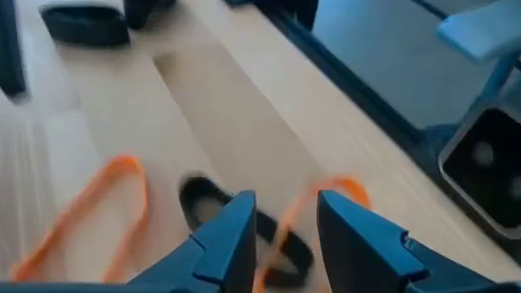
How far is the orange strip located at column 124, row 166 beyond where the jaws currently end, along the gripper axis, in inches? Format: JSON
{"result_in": 2.4}

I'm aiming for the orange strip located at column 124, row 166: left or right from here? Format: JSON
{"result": "left"}

